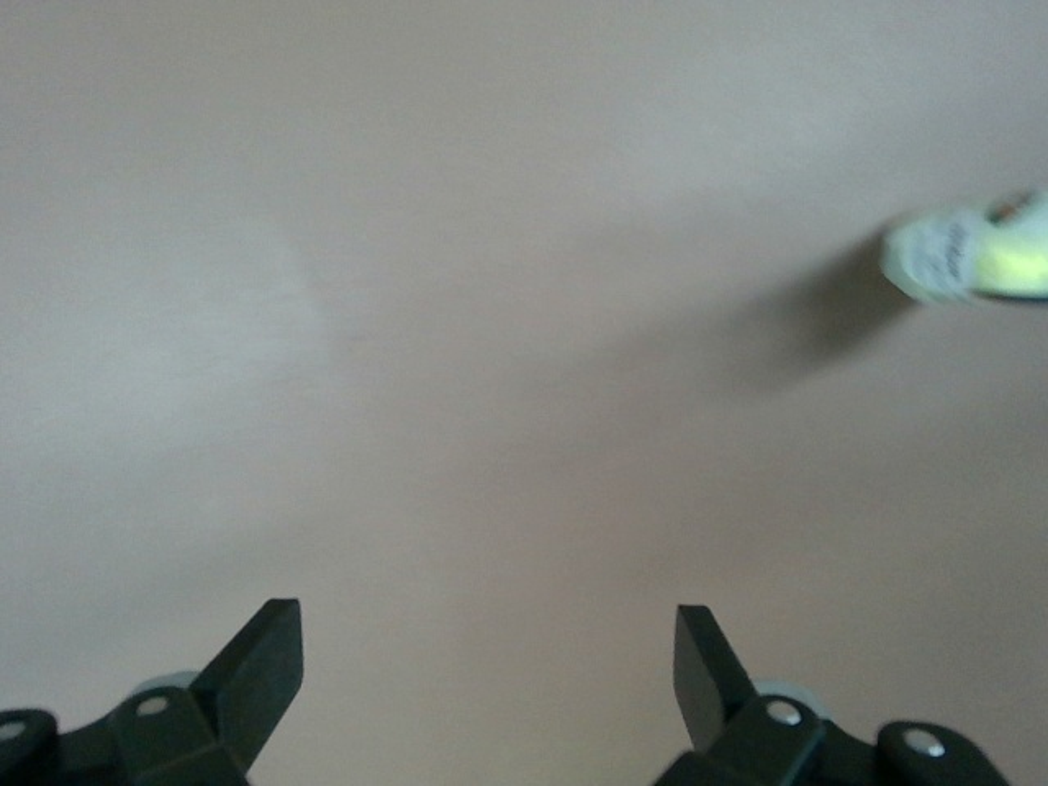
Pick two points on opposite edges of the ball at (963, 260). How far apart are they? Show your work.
True size ≈ 6.4 cm
Endpoints: (963, 207), (963, 298)
Size in pixels = 298 − 207 = 91 px
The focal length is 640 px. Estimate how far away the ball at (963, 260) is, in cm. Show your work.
Depth = focal length × true size ÷ size in pixels = 640 × 6.4 ÷ 91 = 45.0 cm
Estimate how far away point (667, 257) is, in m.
0.500
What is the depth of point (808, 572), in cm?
56.4
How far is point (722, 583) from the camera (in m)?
0.558
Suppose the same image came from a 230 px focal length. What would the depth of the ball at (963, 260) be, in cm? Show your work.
Depth = focal length × true size ÷ size in pixels = 230 × 6.4 ÷ 91 = 16.2 cm
